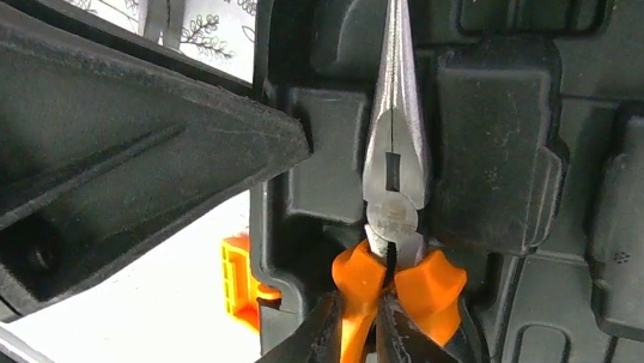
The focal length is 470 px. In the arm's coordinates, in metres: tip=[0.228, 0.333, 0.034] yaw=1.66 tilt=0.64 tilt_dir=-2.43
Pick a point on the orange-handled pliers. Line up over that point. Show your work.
Orange-handled pliers: at (427, 284)
Going straight down, the gripper lands at: (360, 303)
Gap right in the picture ≈ 0.022 m
Gap up in the picture ≈ 0.012 m
Picture right, in the arm's axes = (cos(yaw), sin(yaw)) = (cos(1.66), sin(1.66)) = (-0.089, 0.996)
Picture up, in the arm's axes = (-sin(yaw), cos(yaw)) = (-0.996, -0.089)
Move = gap right * picture right + gap up * picture up = 0.022 * (-0.089, 0.996) + 0.012 * (-0.996, -0.089) = (-0.014, 0.021) m
Goal = tip + move = (0.228, 0.333) + (-0.014, 0.021) = (0.214, 0.354) m
Length of the move = sqrt((-0.014)^2 + 0.021^2) = 0.025 m
Lined up before the move (within 0.02 m)? 0.025 >= 0.02, so no
